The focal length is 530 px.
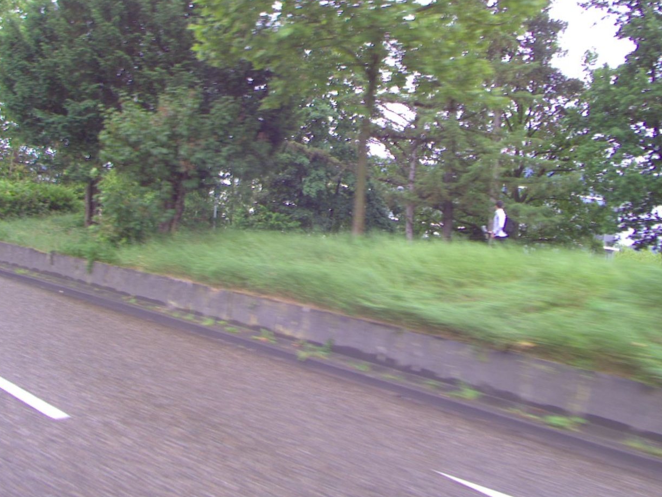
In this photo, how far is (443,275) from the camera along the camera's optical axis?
7.39 meters

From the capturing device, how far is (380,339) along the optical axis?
673 cm

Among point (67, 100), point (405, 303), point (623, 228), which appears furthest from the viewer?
point (623, 228)

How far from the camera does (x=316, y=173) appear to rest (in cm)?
3011

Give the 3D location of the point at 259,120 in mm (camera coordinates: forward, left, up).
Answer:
(13272, 1823, 3094)

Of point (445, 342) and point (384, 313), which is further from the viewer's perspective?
point (384, 313)

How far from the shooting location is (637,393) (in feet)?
17.0

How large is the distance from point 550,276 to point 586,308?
2.48 ft

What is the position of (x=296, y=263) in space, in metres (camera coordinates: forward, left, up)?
(8.25, 0.54, -0.23)

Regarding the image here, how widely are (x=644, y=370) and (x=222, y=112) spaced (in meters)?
8.16

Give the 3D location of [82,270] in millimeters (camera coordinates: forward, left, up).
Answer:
(10787, 5121, -428)

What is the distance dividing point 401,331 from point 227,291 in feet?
10.0

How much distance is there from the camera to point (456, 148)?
2009 cm

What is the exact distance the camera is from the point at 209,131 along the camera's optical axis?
10450 mm

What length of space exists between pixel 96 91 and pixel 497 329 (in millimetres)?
9958

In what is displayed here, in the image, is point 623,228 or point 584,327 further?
point 623,228

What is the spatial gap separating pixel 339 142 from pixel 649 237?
712 inches

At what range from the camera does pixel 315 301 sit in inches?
294

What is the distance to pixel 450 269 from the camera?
7307 mm

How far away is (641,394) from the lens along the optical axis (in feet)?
16.8

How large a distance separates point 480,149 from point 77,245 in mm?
14658

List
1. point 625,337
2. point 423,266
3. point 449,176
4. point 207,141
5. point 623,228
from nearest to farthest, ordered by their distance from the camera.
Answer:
point 625,337 → point 423,266 → point 207,141 → point 449,176 → point 623,228

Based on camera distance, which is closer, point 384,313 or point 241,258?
point 384,313
